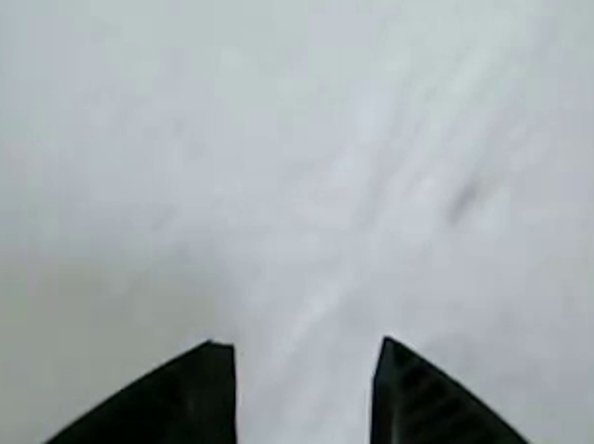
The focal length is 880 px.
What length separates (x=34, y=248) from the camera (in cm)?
18.7

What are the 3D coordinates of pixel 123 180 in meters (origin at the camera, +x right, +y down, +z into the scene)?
(-0.039, -0.009, 0.196)

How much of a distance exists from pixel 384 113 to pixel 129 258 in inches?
2.73

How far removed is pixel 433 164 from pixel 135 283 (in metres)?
0.073

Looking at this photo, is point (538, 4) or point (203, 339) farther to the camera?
point (538, 4)

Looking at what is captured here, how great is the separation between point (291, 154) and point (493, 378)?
6.7 cm

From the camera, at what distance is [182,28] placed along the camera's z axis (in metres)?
0.215

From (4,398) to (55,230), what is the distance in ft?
0.122

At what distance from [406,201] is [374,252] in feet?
0.049

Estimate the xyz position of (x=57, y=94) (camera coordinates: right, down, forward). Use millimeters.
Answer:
(-56, -30, 204)

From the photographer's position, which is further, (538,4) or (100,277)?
(538,4)

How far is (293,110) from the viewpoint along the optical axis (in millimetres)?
207

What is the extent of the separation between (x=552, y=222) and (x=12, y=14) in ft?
0.449

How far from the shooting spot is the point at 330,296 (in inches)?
7.37

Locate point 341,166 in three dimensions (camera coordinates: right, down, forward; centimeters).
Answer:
(1.0, -1.3, 20.2)

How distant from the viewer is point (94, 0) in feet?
0.711

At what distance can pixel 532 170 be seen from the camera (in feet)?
0.674

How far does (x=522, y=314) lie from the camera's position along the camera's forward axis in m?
0.189

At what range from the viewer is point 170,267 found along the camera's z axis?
18.7cm

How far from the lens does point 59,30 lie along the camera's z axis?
0.695 ft
